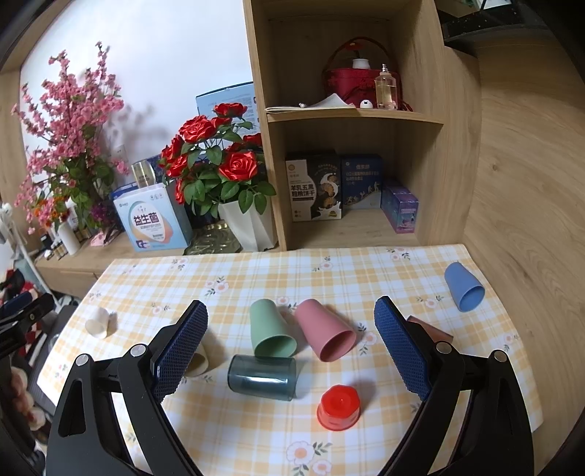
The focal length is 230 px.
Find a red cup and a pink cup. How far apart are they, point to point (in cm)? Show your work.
Red cup: at (338, 410), depth ≈ 21.5 cm
Pink cup: at (328, 334), depth ≈ 31.5 cm
Difference across the image ≈ 6.7 cm
Depth difference = 31.5 - 21.5 = 10.0 cm
Distance = √(difference across the image² + depth difference²) = √(6.7² + 10.0²) = 12.0 cm
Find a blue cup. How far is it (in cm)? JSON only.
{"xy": [456, 271], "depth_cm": 39.8}
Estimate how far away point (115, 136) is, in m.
0.784
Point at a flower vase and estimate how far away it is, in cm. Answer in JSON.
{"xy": [252, 229], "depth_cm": 60.5}
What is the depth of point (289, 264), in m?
0.576
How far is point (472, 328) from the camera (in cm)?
32.2
